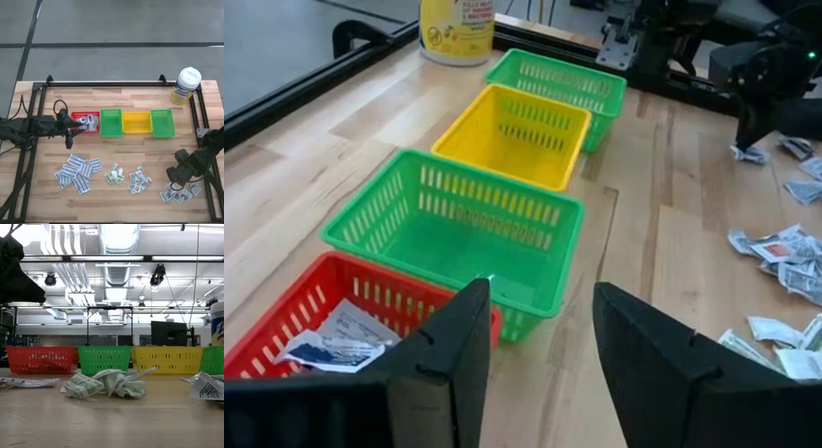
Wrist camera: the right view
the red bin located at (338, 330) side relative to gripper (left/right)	left
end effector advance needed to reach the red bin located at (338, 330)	10.6 cm
